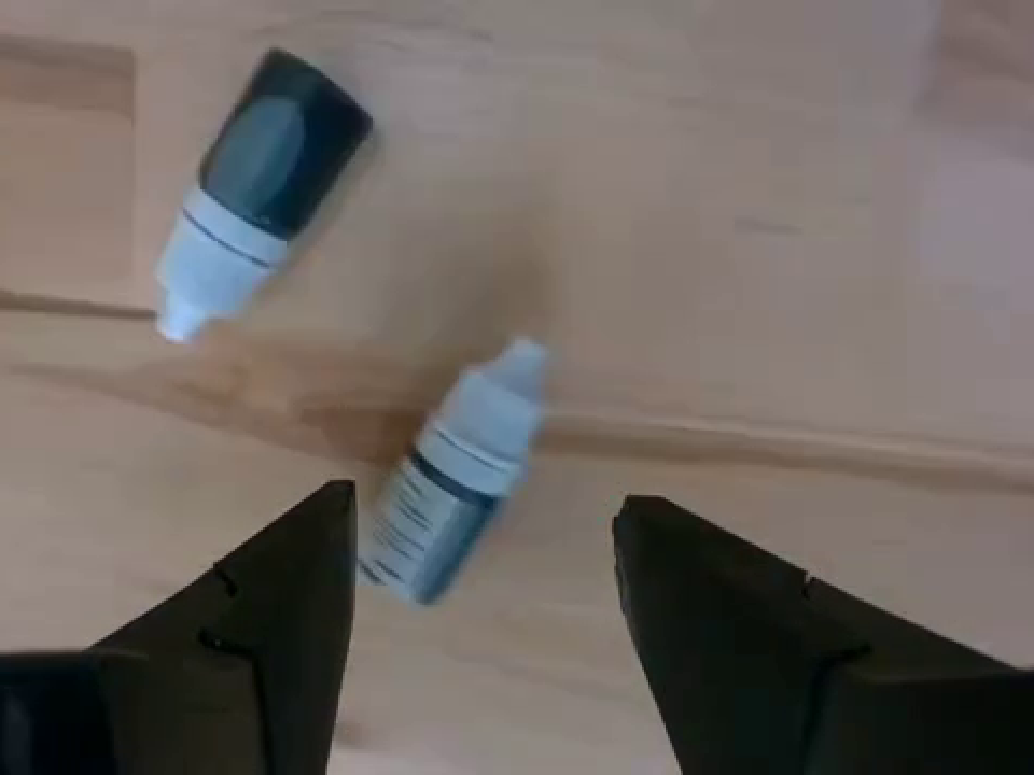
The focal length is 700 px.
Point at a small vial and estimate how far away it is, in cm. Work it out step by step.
Pixel: (451, 472)
Edges: (384, 585), (543, 347)
Size in pixels = √((543 - 384)² + (585 - 347)²) = 286 px
Real size ≈ 4.8 cm
Depth = focal length × real size / size in pixels = 700 × 4.8 / 286 = 11.7 cm
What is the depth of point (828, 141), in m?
0.12
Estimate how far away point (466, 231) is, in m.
0.12
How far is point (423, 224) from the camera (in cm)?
12.2
